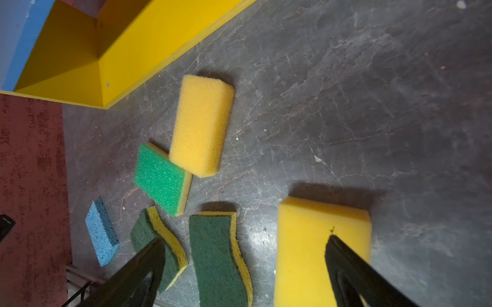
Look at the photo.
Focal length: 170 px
Taken left-right from the claw, the yellow sponge @ (x=306, y=239) is located 5.3 cm right.
The yellow sponge @ (x=306, y=239) lies ahead of the gripper tips, along the gripper axis, by 3.7 cm.
